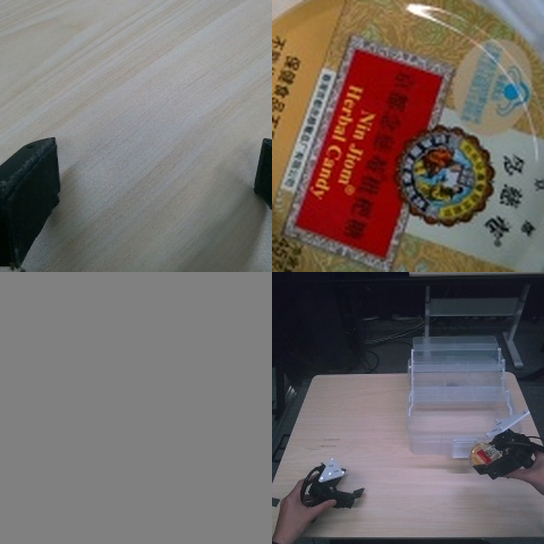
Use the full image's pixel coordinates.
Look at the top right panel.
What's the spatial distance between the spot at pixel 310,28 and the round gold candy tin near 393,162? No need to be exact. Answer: 26 mm.
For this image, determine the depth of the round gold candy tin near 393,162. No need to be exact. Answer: 74 mm.
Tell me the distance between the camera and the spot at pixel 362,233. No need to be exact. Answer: 72 mm.
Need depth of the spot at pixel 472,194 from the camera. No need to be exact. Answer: 75 mm.
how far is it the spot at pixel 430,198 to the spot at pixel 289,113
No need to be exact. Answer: 26 mm.
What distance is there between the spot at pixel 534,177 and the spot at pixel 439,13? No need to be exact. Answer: 31 mm.
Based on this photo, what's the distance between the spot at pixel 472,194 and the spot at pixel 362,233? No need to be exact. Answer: 18 mm.
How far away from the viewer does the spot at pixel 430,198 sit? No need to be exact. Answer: 74 mm.
